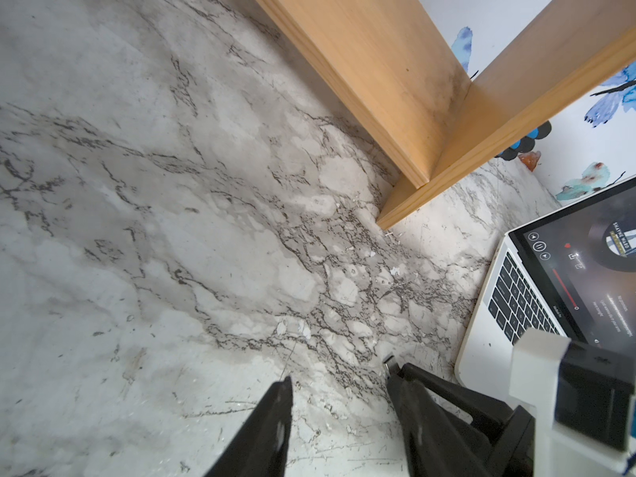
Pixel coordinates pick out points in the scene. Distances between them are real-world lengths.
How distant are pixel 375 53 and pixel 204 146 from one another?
0.14 m

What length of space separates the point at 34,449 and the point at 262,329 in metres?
0.11

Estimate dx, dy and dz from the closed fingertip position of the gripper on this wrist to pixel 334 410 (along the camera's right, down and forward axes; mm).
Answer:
(3, 69, 104)

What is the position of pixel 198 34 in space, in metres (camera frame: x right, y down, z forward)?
(-0.091, -0.149, 0.223)

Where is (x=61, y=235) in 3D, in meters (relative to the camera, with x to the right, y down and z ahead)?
(-0.134, -0.001, 0.157)

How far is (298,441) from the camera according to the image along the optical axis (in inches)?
7.16

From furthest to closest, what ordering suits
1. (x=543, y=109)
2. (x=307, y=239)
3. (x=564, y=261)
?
(x=564, y=261) > (x=307, y=239) > (x=543, y=109)

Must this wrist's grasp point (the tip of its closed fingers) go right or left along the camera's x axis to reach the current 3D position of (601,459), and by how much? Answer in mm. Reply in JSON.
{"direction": "right", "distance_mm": 111}

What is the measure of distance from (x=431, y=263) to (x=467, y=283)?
0.06 meters

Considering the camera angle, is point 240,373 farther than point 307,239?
No

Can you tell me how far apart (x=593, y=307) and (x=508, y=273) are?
0.13 m

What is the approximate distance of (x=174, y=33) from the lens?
0.21 m

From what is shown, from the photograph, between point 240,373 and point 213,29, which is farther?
point 213,29

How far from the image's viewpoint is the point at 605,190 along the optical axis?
27.3cm

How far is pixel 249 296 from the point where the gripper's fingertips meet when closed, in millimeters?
114

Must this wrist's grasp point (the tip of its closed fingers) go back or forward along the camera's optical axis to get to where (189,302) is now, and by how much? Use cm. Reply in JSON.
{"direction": "forward", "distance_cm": 8.1}

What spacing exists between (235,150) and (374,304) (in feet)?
0.55

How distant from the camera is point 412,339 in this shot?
0.25 m

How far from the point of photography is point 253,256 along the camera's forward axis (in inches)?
7.84

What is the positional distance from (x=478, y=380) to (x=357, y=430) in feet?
0.50

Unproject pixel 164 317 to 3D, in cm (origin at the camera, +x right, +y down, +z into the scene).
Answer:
(-8.9, 4.4, 16.7)

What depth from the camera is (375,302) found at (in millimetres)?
238

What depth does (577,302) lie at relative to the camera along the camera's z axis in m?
0.34

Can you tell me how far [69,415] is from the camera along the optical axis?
14.1 centimetres

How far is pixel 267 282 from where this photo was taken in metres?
0.20

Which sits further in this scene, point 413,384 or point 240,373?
point 240,373

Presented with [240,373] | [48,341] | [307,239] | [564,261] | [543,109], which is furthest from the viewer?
[564,261]
